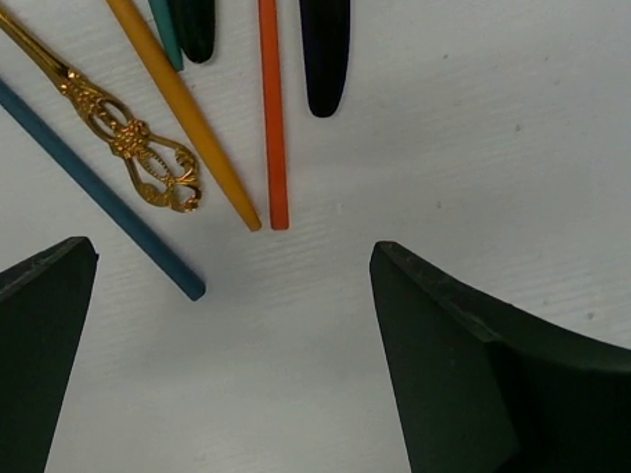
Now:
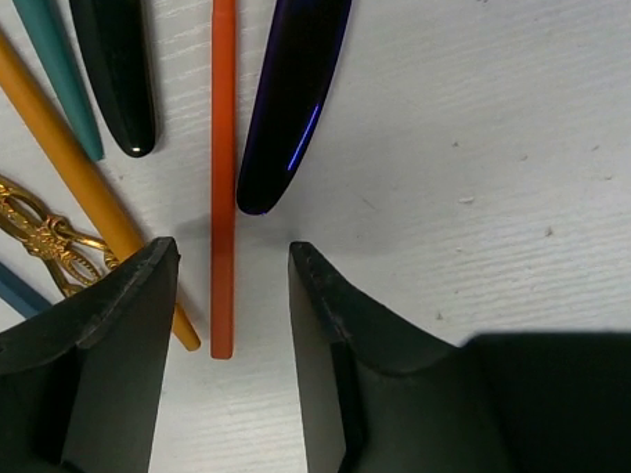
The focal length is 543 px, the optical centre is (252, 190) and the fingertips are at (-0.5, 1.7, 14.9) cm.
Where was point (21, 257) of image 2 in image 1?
[105, 157]
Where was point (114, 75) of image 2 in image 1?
out of view
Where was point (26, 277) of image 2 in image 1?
[106, 176]
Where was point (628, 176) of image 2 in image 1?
[570, 80]
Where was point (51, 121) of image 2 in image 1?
[147, 37]
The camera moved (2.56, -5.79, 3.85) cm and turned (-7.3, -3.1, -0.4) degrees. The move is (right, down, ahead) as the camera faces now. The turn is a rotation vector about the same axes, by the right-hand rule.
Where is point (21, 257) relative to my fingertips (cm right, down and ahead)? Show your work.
Match in image 1: (105, 157)
Lens distortion: small
With the camera's turn undone = (105, 157) rotated by (7.3, 3.1, 0.4) degrees = (135, 87)
Shift in y = 87 − 257 = -170 px
Pixels from centre = 87 − 190 = -103 px
Depth = (focal length × move down − pixels from centre × move ahead) / shift = (543 × (-5.79) − (-103) × 3.85) / (-170) = (-3143.97 − (-396.55)) / (-170) = -2747.42 / (-170) = 16.2 cm
Right of the camera = (x − centre x) × depth / focal length = (21 − 252) × 16.2 / 543 = -6.9 cm
Down from the camera = (y − centre y) × depth / focal length = (257 − 190) × 16.2 / 543 = 2.0 cm
From the fingertips = (right, down, depth) − fingertips = (-6.9, 2.0, 16.2) − (-0.5, 1.7, 14.9) = (-6.4, 0.3, 1.3) cm
If I closed now, would that point be between the fingertips? no
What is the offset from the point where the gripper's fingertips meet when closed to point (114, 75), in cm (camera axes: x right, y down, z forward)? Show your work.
Match in image 1: out of view, so can't triangulate
Depth ≈ 13.1 cm
Right of the camera = (x − centre x) × depth / focal length = (114 − 252) × 13.1 / 543 = -3.3 cm
Down from the camera = (y − centre y) × depth / focal length = (75 − 190) × 13.1 / 543 = -2.8 cm
From the fingertips = (right, down, depth) − fingertips = (-3.3, -2.8, 13.1) − (-0.5, 1.7, 14.9) = (-2.8, -4.5, -1.8) cm
If I closed now, would that point be between the fingertips? no
